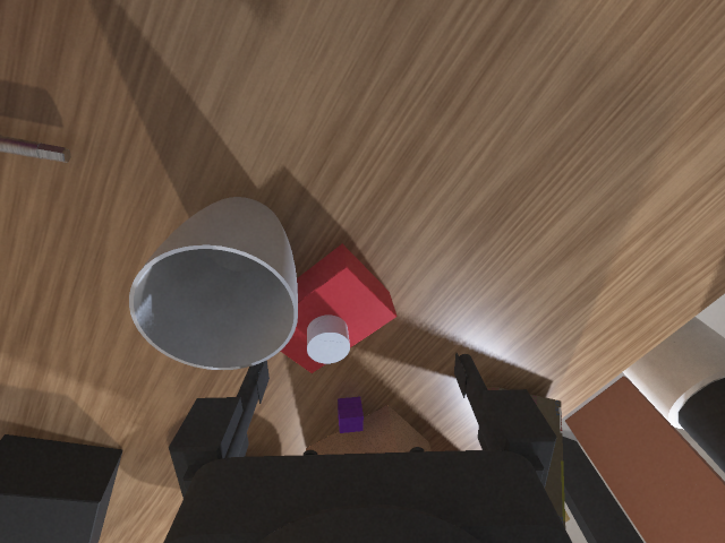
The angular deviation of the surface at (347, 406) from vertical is 0°.
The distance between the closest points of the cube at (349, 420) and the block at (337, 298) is 63 mm.
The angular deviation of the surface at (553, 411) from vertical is 39°.
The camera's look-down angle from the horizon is 56°.
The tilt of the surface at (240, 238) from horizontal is 88°.
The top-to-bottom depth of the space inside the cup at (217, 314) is 67 mm.
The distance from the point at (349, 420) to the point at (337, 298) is 124 mm.
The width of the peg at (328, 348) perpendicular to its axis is 24 mm.
